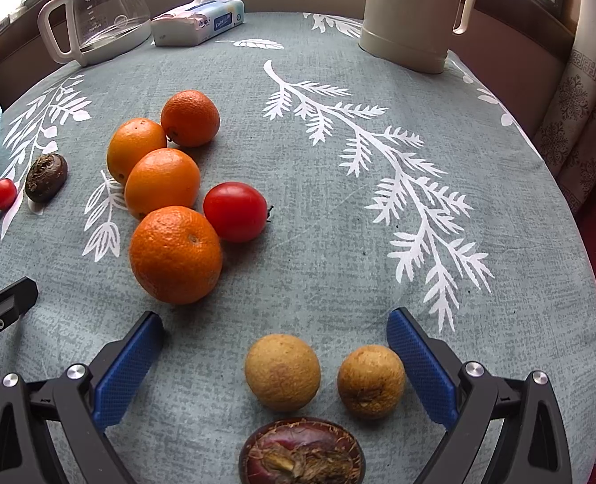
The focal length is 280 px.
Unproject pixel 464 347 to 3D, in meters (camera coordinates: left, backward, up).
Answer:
(-0.078, -0.104, -0.049)

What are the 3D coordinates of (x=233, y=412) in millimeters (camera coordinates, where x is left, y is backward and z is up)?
(23, -88, -65)

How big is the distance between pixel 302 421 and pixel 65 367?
0.354 ft

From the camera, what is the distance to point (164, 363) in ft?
0.312

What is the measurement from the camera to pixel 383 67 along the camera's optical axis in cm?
24.5

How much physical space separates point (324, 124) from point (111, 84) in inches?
9.99

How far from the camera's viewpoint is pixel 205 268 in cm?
9.7

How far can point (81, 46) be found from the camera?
262 millimetres

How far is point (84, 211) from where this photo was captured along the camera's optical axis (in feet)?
0.436

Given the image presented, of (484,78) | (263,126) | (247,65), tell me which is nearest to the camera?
(263,126)

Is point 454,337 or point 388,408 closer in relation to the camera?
point 388,408

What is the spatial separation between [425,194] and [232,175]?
11.4cm

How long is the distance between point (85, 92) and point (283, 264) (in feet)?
1.072

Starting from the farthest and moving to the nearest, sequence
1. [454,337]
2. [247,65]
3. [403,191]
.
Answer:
[247,65]
[403,191]
[454,337]

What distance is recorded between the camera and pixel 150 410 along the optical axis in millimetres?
82

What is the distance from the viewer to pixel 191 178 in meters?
0.123

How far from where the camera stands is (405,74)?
0.804 ft

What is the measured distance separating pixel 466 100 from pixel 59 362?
0.392m

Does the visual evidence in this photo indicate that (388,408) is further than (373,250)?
No

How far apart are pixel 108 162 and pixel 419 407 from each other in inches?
7.93

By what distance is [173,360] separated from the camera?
97mm

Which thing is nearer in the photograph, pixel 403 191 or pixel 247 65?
pixel 403 191

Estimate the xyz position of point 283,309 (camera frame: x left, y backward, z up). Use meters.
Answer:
(0.006, -0.113, -0.029)
